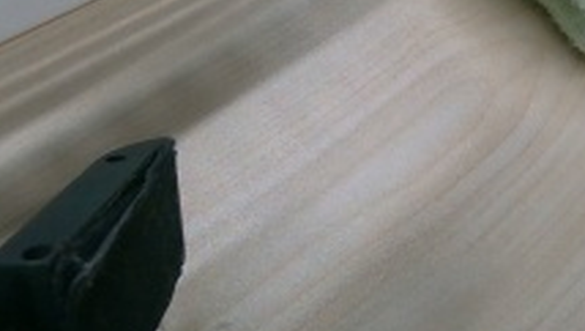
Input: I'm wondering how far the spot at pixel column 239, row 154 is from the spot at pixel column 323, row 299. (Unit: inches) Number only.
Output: 1.5
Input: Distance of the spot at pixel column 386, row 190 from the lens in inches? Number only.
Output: 5.2
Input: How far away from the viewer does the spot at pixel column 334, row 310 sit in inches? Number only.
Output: 4.7
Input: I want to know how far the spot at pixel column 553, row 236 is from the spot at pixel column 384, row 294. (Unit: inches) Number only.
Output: 1.7
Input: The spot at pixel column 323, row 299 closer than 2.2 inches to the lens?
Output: no
